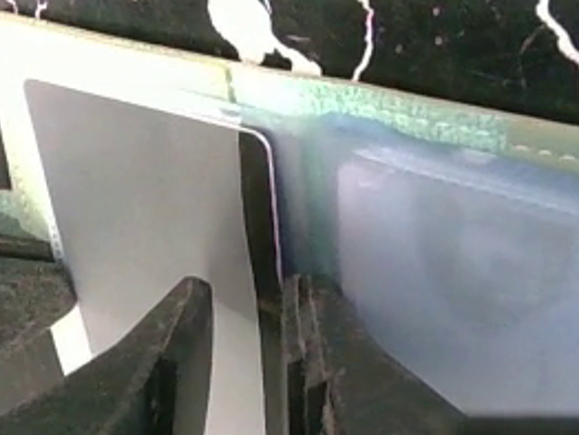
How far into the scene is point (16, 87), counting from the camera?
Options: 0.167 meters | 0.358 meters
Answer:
0.167 meters
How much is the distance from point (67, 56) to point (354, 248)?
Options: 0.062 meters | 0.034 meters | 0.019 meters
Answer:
0.062 meters
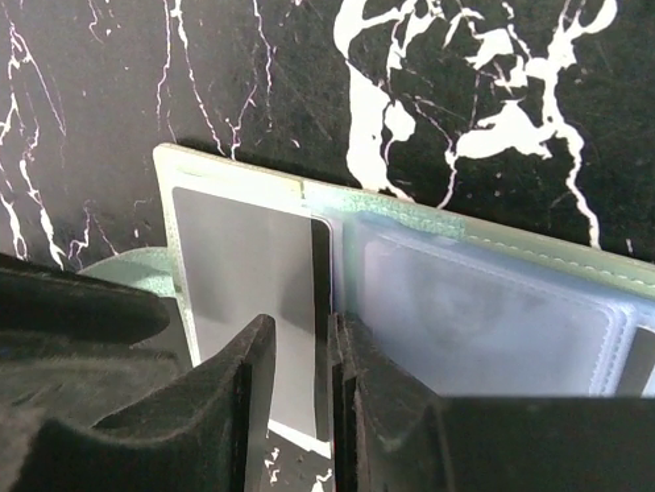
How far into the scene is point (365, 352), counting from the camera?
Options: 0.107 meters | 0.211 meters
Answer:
0.107 meters
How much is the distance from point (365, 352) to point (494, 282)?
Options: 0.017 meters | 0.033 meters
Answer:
0.033 meters
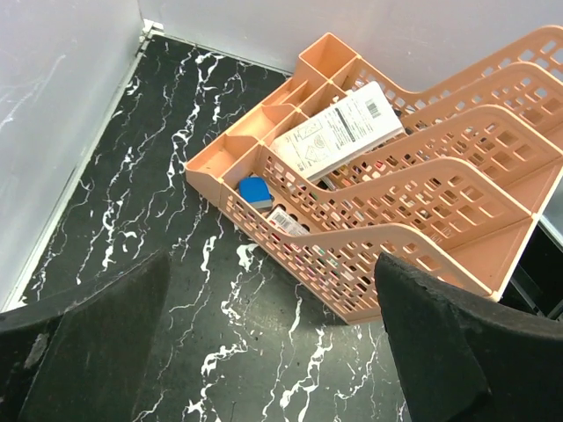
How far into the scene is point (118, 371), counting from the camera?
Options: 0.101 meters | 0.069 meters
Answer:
0.101 meters
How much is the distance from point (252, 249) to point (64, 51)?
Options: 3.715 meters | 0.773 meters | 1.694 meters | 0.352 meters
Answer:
0.352 meters
